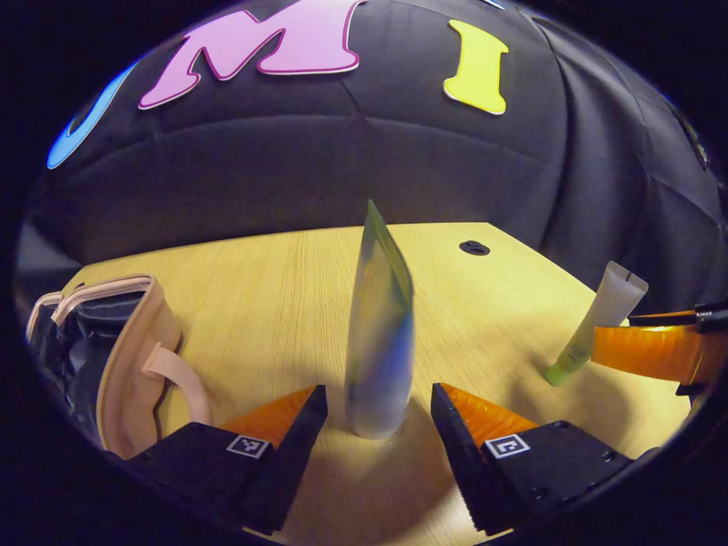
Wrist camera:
Prompt: What's the distance to pixel x=512, y=280 from the camera position?
Response: It's 314 millimeters away.

Prompt: From where this photo was taken, how far away is pixel x=219, y=135?
Response: Around 267 millimeters.

Prompt: I want to know how far pixel x=529, y=301 is from the camera.
Response: Around 270 millimeters.

Prompt: distance camera pixel x=404, y=166
Response: 394 millimeters, roughly.

Prompt: Which of these is closer to the viewer: pixel x=241, y=360 or pixel x=196, y=258?
Response: I'd say pixel x=241, y=360.

